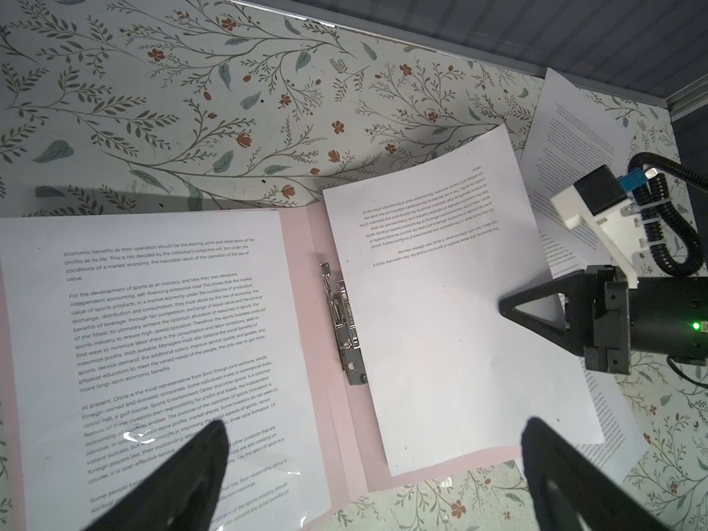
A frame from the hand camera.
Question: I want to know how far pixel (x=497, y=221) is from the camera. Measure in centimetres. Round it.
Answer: It's roughly 30 centimetres from the lens.

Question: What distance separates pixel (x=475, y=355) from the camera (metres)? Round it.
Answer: About 0.30 metres from the camera.

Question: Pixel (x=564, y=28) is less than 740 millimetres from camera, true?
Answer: Yes

